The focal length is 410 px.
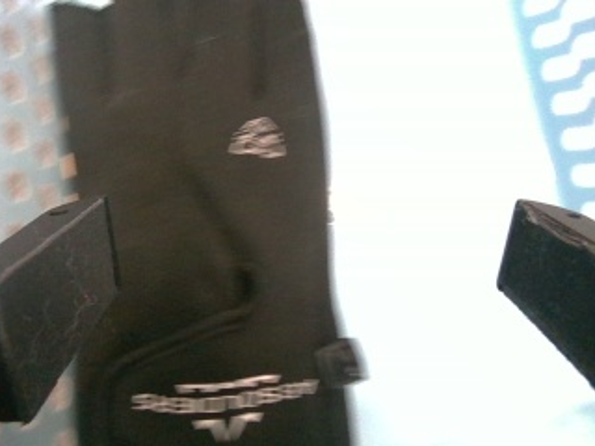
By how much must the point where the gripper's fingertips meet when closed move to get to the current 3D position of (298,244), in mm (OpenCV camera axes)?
(-6, 6, 38)

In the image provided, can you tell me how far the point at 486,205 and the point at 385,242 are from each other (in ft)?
0.151

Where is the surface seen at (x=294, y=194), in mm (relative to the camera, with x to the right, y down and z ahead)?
(-1, -11, 152)

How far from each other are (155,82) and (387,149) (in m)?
0.094

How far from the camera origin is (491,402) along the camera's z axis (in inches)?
6.11

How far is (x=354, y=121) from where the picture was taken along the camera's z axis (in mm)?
168

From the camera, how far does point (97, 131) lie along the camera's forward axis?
141mm

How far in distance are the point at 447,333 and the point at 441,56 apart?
4.62 inches

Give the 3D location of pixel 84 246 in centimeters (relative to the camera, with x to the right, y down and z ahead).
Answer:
(-4.0, 0.4, 7.4)

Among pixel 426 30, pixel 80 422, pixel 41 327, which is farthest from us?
pixel 426 30

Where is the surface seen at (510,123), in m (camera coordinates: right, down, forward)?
(0.091, -0.043, 0.176)

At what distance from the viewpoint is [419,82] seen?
176mm

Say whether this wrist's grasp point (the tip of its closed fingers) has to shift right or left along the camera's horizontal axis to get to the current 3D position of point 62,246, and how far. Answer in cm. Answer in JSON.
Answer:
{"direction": "left", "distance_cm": 4.6}

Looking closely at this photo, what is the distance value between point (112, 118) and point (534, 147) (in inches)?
6.67

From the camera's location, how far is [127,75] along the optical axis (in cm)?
14.1

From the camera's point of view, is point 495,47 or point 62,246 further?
point 495,47

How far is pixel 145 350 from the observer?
13.7cm

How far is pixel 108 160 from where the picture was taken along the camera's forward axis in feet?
0.463

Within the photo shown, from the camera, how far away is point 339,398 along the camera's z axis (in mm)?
147

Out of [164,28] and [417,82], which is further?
[417,82]

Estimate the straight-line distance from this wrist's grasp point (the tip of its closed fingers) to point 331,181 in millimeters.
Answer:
54

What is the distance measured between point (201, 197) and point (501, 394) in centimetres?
13.5

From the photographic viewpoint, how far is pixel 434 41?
179mm

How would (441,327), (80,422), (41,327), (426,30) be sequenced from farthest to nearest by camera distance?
1. (426,30)
2. (441,327)
3. (80,422)
4. (41,327)

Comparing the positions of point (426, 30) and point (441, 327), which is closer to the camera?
point (441, 327)

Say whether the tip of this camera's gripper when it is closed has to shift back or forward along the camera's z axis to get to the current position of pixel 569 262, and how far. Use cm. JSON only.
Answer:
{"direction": "back", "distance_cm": 4.1}

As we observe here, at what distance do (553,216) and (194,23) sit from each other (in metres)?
0.134
